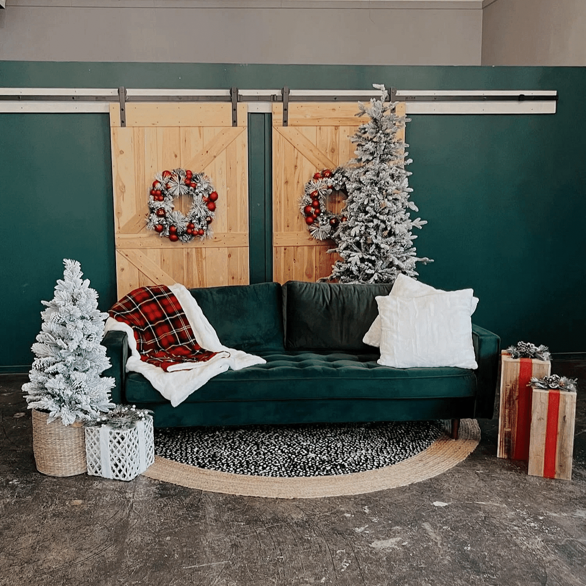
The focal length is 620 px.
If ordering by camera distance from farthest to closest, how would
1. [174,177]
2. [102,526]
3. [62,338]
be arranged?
[174,177]
[62,338]
[102,526]

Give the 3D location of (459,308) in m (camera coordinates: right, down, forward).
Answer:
(1.00, 0.09, 3.67)

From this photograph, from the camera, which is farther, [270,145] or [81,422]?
[270,145]

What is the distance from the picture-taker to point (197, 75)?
4.94 m

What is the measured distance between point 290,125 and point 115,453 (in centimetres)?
303

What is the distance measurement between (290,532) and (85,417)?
49.2 inches

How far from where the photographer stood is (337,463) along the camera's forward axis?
10.9 ft

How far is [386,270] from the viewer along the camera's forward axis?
15.2 ft

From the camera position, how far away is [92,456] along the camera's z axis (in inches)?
124

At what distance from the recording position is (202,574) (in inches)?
90.6

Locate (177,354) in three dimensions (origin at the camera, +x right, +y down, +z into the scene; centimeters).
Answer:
(-72, 38, 383)

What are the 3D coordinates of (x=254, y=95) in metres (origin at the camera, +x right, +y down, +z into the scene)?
(-0.31, -1.60, 4.99)

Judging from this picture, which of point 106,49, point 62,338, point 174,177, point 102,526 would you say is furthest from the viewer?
point 106,49

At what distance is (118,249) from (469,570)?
12.0 ft

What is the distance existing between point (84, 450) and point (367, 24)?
5751 mm

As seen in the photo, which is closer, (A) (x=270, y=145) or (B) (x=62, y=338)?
(B) (x=62, y=338)

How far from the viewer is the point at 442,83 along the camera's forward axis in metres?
5.12

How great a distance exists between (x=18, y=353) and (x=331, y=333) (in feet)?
8.95

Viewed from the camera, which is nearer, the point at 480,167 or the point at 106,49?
the point at 480,167

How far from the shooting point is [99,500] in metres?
2.89

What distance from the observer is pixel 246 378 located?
3461mm

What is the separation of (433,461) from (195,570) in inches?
60.1

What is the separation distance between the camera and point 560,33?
218 inches
